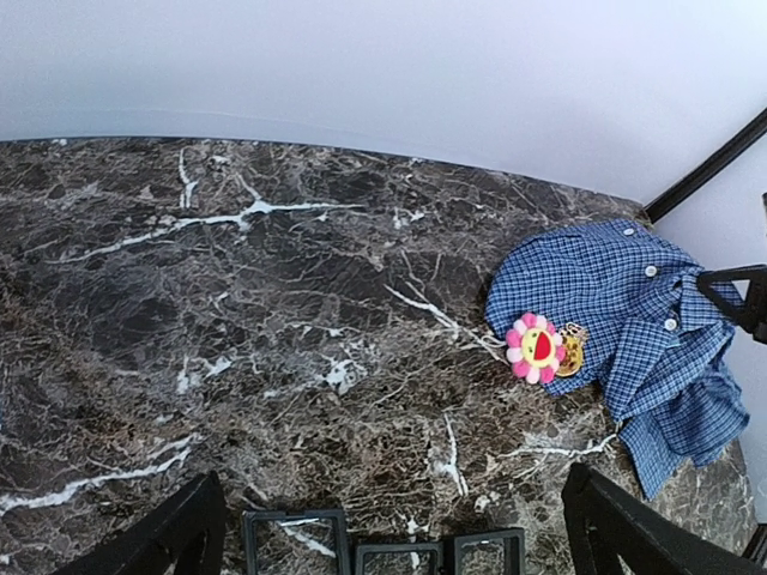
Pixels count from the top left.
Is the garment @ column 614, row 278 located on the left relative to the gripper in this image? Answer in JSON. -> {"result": false}
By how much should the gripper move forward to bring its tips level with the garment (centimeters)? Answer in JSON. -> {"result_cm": 28.1}
